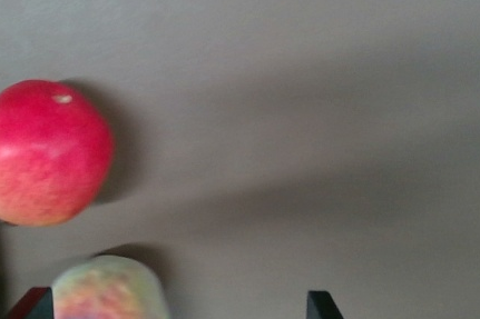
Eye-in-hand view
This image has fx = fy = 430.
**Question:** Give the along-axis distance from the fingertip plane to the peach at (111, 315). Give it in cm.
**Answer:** 6.7

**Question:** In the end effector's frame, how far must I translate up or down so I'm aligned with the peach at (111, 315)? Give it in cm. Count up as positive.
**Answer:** -4.2

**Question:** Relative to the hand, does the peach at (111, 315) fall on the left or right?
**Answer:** left

